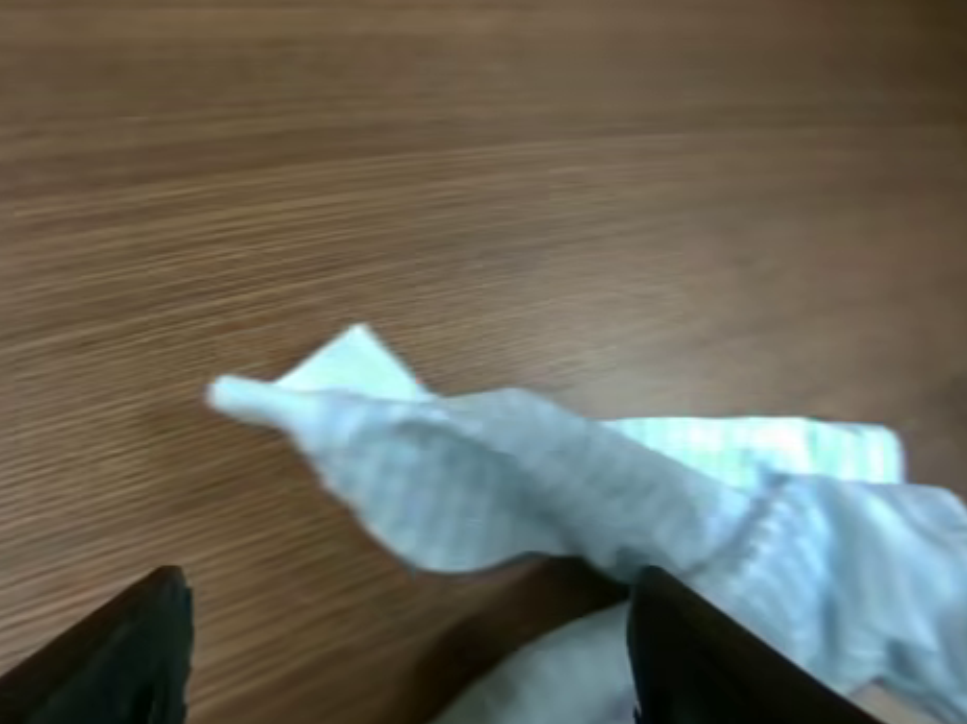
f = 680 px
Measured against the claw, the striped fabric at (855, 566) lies right.
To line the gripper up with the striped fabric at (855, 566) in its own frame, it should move 148 mm to the right and 90 mm down.
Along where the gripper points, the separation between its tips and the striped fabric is 102 mm.
